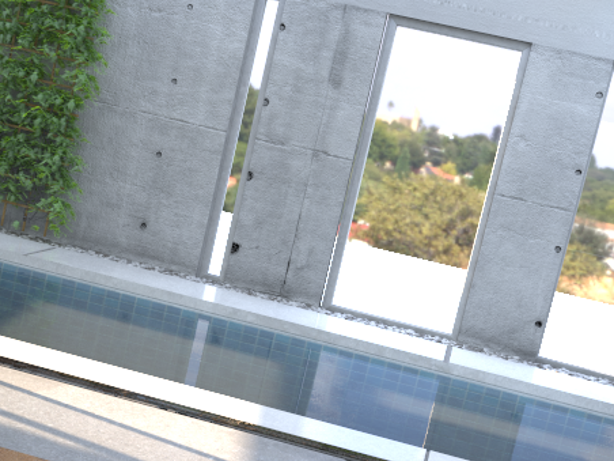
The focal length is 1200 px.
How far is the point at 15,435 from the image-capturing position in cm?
506

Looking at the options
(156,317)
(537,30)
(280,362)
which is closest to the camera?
(280,362)

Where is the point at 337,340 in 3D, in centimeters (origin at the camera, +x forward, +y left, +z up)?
(913, -23, -84)

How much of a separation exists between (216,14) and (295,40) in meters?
0.70

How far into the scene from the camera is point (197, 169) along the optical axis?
33.5 ft

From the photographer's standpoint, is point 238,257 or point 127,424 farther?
point 238,257

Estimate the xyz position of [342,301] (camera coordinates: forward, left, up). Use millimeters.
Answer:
(10173, -302, -599)

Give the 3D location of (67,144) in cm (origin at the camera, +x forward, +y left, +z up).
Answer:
(1013, 202, 72)

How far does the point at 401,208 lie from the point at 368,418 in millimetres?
3289

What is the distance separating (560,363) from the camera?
389 inches

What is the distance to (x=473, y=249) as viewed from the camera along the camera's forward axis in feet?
32.6

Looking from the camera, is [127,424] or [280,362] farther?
[280,362]

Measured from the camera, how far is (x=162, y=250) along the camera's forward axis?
10315 mm

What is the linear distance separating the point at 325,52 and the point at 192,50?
112 cm

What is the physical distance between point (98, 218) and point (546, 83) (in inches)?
154

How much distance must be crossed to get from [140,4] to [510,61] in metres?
3.10

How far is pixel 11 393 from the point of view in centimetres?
566

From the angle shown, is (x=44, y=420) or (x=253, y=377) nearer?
(x=44, y=420)

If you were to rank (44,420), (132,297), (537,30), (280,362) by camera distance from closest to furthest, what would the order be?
(44,420), (280,362), (132,297), (537,30)

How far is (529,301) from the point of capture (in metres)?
9.87

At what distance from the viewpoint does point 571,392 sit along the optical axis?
352 inches

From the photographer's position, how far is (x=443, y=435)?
704 cm

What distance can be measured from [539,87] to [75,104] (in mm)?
3830
